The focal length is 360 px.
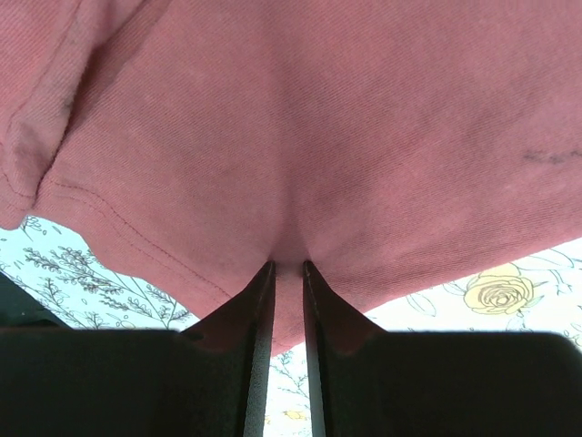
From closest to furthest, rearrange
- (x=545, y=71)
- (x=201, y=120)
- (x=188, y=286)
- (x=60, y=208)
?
1. (x=545, y=71)
2. (x=201, y=120)
3. (x=60, y=208)
4. (x=188, y=286)

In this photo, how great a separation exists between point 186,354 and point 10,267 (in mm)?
201

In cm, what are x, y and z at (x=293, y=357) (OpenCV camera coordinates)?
(0.1, 7.8, 20.6)

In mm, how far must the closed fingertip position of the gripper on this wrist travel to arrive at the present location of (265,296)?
43

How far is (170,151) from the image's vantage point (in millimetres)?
121

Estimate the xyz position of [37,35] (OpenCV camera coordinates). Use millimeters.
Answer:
(-71, -52, 99)

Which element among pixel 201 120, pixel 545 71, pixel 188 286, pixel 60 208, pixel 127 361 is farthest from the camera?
pixel 188 286

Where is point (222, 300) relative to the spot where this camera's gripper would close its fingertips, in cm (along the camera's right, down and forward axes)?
(-3.2, 1.8, 2.2)

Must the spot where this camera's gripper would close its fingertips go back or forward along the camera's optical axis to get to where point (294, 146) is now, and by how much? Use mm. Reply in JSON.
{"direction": "back", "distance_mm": 37}

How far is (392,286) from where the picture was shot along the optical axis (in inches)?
5.57

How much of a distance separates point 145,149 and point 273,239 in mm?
56

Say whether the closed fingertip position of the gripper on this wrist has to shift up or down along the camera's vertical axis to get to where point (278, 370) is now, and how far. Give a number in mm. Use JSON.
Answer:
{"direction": "down", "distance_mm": 73}

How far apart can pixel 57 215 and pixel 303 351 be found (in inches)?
5.47

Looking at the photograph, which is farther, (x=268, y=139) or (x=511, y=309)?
(x=511, y=309)

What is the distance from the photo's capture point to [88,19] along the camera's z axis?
0.311 ft

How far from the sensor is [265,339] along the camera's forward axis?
0.319 feet

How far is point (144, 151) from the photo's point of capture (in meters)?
0.122

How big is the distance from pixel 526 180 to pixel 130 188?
0.134 metres

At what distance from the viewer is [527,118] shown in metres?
0.096

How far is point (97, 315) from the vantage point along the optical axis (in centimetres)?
20.7

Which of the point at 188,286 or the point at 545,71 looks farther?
the point at 188,286

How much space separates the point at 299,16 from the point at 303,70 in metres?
0.013

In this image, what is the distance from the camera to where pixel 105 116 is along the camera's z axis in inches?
4.51

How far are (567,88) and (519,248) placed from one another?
0.056 m

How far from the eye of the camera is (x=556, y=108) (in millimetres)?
93

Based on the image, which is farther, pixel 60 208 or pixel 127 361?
pixel 60 208

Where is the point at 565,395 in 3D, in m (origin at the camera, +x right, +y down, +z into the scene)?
(0.023, 0.015, 0.030)
